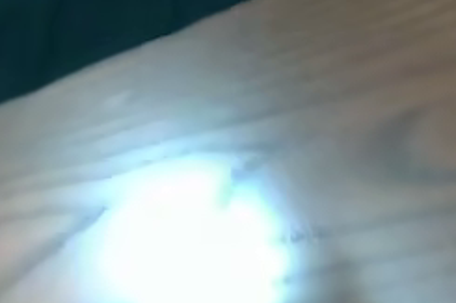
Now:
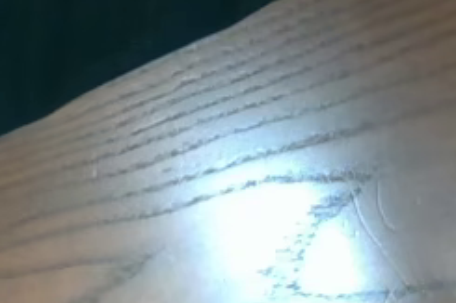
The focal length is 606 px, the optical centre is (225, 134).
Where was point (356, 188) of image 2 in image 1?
[264, 158]
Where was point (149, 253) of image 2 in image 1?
[106, 206]
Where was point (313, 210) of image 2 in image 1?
[232, 173]
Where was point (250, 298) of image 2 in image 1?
[185, 242]
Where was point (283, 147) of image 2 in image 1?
[210, 126]
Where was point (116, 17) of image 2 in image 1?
[93, 23]
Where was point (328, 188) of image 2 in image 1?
[244, 157]
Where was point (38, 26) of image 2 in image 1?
[34, 26]
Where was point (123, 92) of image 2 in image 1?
[95, 78]
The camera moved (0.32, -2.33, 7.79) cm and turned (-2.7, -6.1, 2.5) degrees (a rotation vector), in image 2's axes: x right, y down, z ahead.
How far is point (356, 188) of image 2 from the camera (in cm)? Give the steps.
Same point in image 1: (264, 158)
Lens distortion: small
Corrected for the turn = (264, 158) rotated by (2.7, 6.1, -2.5) degrees = (330, 126)
Disparity in y = 126 - 188 = -62 px
Pixels from centre = 126 - 134 = -8 px
Depth = (focal length × move down - pixels from centre × move ahead) / disparity = (606 × (-2.33) - (-8) × 7.79) / (-62) = (-1411.98 - (-62.32)) / (-62) = -1349.66 / (-62) = 21.8 cm
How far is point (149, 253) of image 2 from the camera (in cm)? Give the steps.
Same point in image 1: (106, 206)
Lens distortion: small
Corrected for the turn = (106, 206) rotated by (2.7, 6.1, -2.5) degrees = (175, 180)
Disparity in y = 180 - 253 = -73 px
Pixels from centre = 180 - 134 = 46 px
Depth = (focal length × move down - pixels from centre × move ahead) / disparity = (606 × (-2.33) - 46 × 7.79) / (-73) = (-1411.98 - 358.34) / (-73) = -1770.32 / (-73) = 24.3 cm
